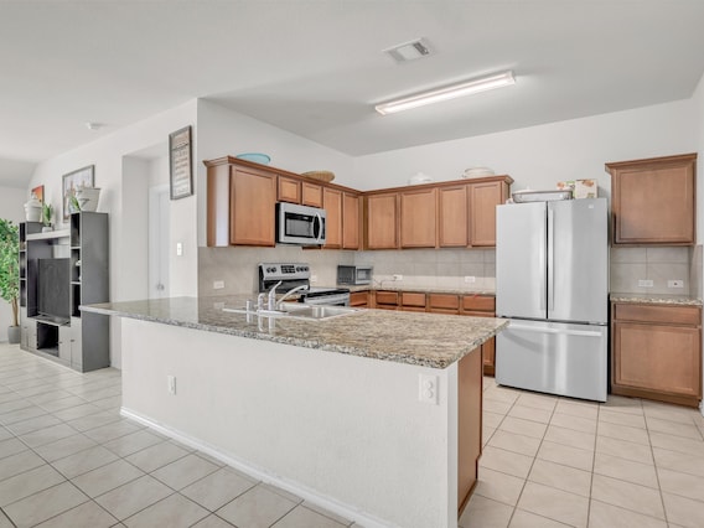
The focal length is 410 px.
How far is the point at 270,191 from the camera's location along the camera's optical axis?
4.12m

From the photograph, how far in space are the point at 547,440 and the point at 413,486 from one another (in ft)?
5.11

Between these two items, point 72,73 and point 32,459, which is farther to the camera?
point 72,73

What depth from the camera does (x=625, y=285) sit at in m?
4.23

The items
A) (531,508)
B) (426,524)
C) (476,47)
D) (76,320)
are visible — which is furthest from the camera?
(76,320)

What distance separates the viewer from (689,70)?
339cm

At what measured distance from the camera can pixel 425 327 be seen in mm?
2142

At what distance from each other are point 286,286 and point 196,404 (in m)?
2.12

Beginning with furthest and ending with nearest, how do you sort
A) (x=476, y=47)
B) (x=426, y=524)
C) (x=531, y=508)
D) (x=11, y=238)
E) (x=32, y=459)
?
(x=11, y=238), (x=476, y=47), (x=32, y=459), (x=531, y=508), (x=426, y=524)

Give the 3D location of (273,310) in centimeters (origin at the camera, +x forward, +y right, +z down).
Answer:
(268, -52, 31)

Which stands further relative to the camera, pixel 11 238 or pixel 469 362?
pixel 11 238

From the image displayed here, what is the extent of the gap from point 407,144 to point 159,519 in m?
4.79

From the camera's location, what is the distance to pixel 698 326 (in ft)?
11.4

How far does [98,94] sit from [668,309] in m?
5.33

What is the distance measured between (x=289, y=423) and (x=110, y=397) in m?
2.39

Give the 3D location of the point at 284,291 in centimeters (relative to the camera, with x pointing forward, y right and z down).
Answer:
(461, -77, 32)

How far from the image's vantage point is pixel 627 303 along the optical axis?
372 centimetres

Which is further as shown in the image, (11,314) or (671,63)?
(11,314)

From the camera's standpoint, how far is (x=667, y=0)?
2469 millimetres

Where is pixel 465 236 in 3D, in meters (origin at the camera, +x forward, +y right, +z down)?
(4.82, 1.31, -0.32)

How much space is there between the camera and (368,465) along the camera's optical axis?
1.91m

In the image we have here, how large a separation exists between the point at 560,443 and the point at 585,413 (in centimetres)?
76

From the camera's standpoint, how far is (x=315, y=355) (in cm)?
208
